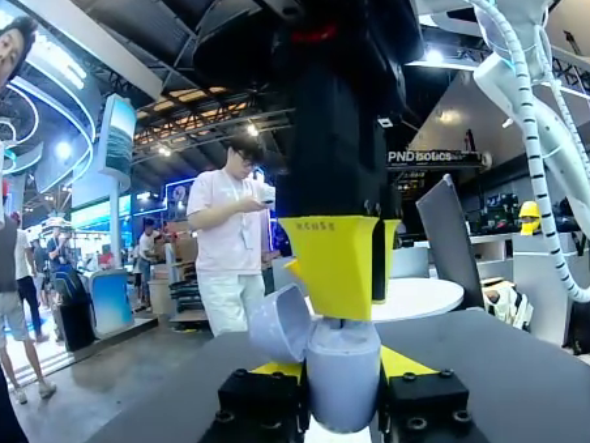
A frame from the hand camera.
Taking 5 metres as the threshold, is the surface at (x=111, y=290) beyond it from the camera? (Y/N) N.
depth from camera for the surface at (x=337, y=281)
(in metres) 0.083 metres.
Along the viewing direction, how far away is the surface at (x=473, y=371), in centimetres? 28.6 centimetres.
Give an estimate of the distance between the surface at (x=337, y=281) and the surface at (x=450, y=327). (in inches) 21.6 inches.
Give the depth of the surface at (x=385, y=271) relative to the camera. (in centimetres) 10.3 centimetres.
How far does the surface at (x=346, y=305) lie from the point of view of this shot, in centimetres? 8.5 centimetres.
